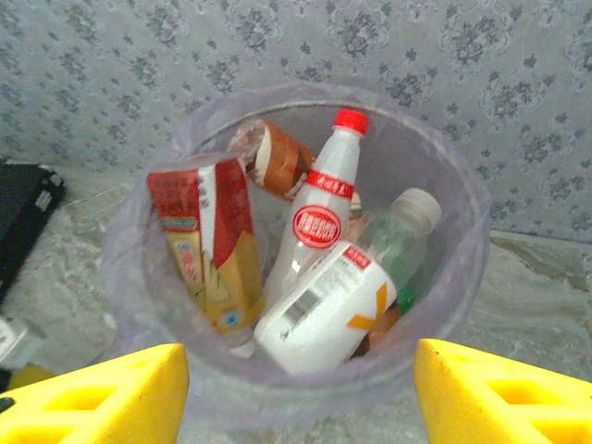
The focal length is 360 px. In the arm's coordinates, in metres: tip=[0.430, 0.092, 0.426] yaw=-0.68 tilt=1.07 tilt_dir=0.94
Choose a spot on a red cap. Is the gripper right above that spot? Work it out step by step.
Red cap: pixel (348, 117)
Going straight down, the gripper lands at: (322, 425)
Gap right in the image ≈ 0.036 m
Gap up in the image ≈ 0.236 m
Image right, in the arm's axes = (cos(yaw), sin(yaw)) = (cos(-0.68), sin(-0.68)) = (0.778, -0.629)
Image up, in the arm's axes = (-sin(yaw), cos(yaw)) = (0.629, 0.778)
Move = gap right * image right + gap up * image up = 0.036 * (0.778, -0.629) + 0.236 * (0.629, 0.778) = (0.176, 0.161) m
New position = tip + move = (0.430, 0.092) + (0.176, 0.161) = (0.606, 0.253) m
Distance to move = sqrt(0.176^2 + 0.161^2) = 0.239 m
Lined up (within 0.02 m)? 0.239 >= 0.02, so no
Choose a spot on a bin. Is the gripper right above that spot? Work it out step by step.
Bin: pixel (235, 392)
Going straight down, the gripper lands at: (322, 425)
Gap right in the image ≈ -0.050 m
Gap up in the image ≈ 0.017 m
Image right, in the arm's axes = (cos(yaw), sin(yaw)) = (cos(-0.68), sin(-0.68)) = (0.778, -0.629)
Image up, in the arm's axes = (-sin(yaw), cos(yaw)) = (0.629, 0.778)
Move = gap right * image right + gap up * image up = -0.050 * (0.778, -0.629) + 0.017 * (0.629, 0.778) = (-0.028, 0.045) m
New position = tip + move = (0.430, 0.092) + (-0.028, 0.045) = (0.402, 0.137) m
Distance to move = sqrt((-0.028)^2 + 0.045^2) = 0.053 m
Lined up (within 0.02 m)? 0.053 >= 0.02, so no
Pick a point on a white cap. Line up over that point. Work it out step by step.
White cap: pixel (416, 201)
Going straight down, the gripper lands at: (322, 425)
Gap right in the image ≈ 0.087 m
Gap up in the image ≈ 0.166 m
Image right, in the arm's axes = (cos(yaw), sin(yaw)) = (cos(-0.68), sin(-0.68)) = (0.778, -0.629)
Image up, in the arm's axes = (-sin(yaw), cos(yaw)) = (0.629, 0.778)
Move = gap right * image right + gap up * image up = 0.087 * (0.778, -0.629) + 0.166 * (0.629, 0.778) = (0.172, 0.074) m
New position = tip + move = (0.430, 0.092) + (0.172, 0.074) = (0.602, 0.166) m
Distance to move = sqrt(0.172^2 + 0.074^2) = 0.187 m
Already lined up (within 0.02 m)? 0.187 >= 0.02, so no
